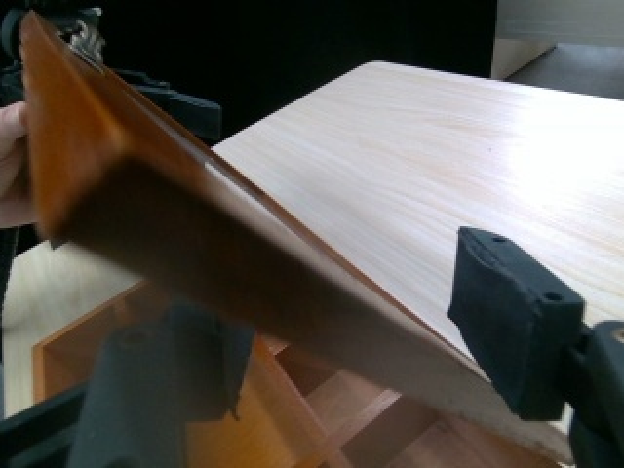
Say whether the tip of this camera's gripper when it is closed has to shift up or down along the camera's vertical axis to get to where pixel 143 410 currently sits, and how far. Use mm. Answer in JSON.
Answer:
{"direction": "down", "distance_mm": 17}

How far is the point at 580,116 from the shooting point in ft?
1.360

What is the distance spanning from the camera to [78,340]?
309 millimetres

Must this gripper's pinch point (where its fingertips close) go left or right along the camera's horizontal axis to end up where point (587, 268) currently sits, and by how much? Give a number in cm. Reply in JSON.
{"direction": "right", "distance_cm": 17.5}

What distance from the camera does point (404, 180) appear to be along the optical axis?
0.415 m

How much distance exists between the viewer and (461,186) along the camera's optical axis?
0.383 m

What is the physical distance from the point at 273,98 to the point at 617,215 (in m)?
0.921

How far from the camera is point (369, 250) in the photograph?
13.92 inches

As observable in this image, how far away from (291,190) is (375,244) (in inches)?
5.50

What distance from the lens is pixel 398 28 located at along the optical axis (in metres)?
1.128

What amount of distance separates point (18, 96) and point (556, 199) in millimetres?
396

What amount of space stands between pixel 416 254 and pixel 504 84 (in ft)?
0.992

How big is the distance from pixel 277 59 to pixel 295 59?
4.6cm

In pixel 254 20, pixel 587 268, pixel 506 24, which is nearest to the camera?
pixel 587 268

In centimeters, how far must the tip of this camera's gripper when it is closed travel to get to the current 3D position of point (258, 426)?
18.9

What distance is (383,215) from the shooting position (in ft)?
1.258

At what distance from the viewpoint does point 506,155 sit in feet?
1.317

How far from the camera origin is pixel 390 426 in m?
0.206

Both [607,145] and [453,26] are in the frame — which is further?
[453,26]

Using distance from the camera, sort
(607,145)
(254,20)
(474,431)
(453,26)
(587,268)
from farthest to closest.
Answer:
(453,26), (254,20), (607,145), (587,268), (474,431)

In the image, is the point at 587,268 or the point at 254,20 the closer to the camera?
the point at 587,268

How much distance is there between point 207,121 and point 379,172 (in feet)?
0.633

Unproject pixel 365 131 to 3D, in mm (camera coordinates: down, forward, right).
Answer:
(-124, 513, 65)

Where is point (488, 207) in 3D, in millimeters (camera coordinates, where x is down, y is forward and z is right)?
(-22, 352, 148)

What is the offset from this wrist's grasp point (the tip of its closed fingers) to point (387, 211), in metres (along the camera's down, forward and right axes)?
(-0.027, 0.273, 0.058)

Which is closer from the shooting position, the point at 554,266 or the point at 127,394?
the point at 127,394

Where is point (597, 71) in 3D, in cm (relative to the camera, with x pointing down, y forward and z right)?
(-71.8, 183.2, 126.0)
